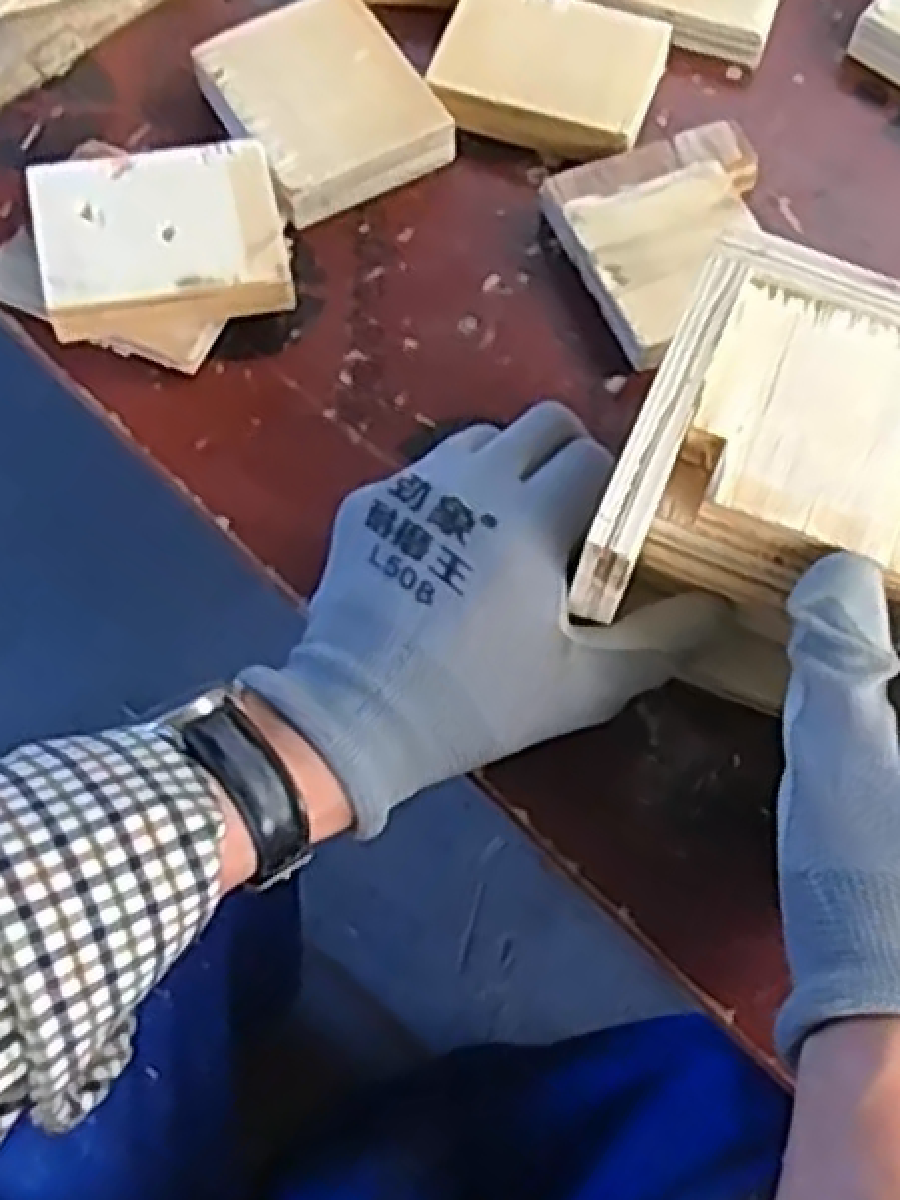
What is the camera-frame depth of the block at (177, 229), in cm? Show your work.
Opposite edges: (37, 254), (285, 222)
True size across the line of sight ≈ 9.6 cm
Size in pixels = √((285 − 37)² + (254 − 222)²) = 250 px
Focal length ≈ 1190 px
Depth = focal length × true size / size in pixels = 1190 × 9.6 / 250 = 45.7 cm
